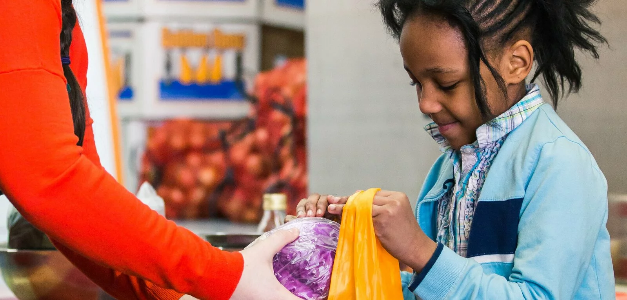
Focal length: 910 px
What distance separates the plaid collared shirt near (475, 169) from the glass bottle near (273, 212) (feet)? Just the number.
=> 2.1
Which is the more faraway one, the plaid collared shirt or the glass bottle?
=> glass bottle
